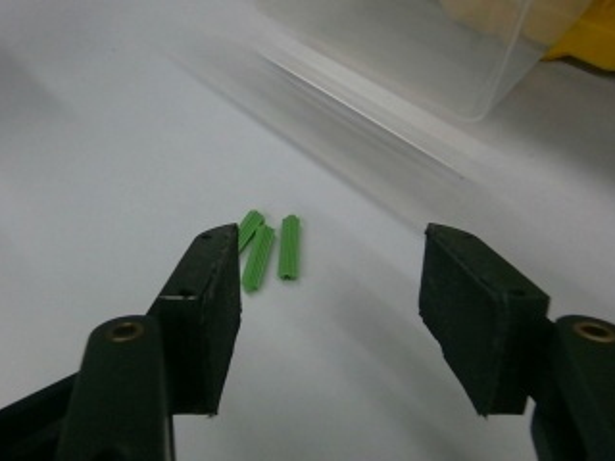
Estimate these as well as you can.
> What's the camera depth reading for pixel x=127, y=47? Tell me briefly.
Somewhere near 22.6cm.
> Camera-to-pixel x=594, y=108 range? Answer in a sentence.
I'd estimate 17.1cm.
> Give me the range from the camera to pixel x=529, y=388. Answer in a sentence.
It's 7.4cm away.
